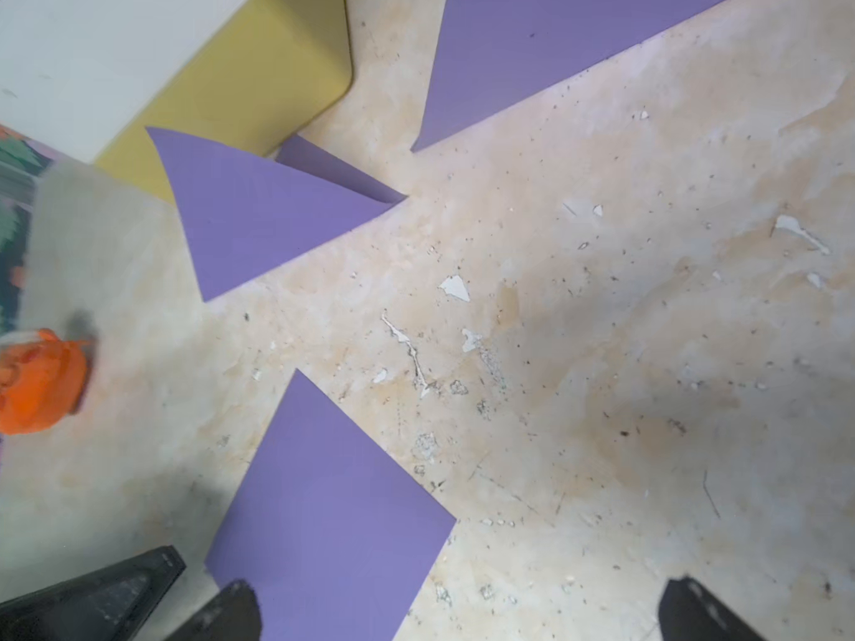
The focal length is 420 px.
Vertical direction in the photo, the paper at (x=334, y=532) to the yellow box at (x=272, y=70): up.
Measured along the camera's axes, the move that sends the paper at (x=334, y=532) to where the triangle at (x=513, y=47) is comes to 9.6 centimetres to the right, 23.3 centimetres up and 3.4 centimetres back.
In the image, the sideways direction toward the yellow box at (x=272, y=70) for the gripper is left.
